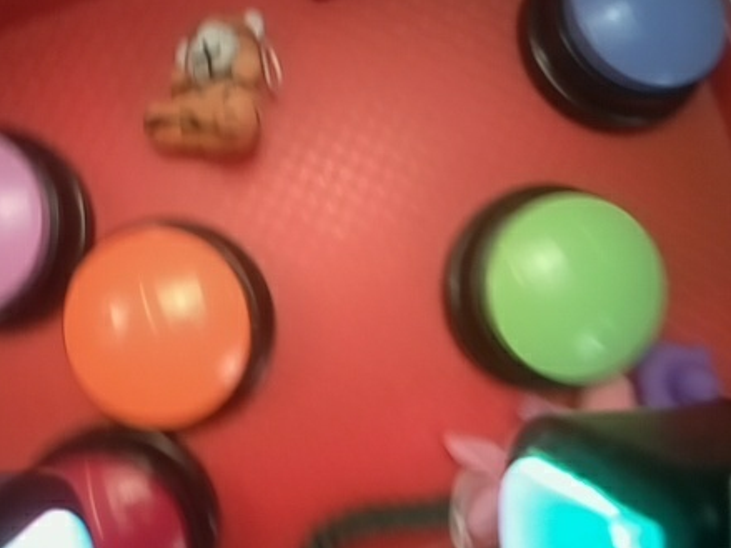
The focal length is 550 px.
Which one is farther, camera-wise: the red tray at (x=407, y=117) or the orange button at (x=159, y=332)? red tray
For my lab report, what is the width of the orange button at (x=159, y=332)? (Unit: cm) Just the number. 7.1
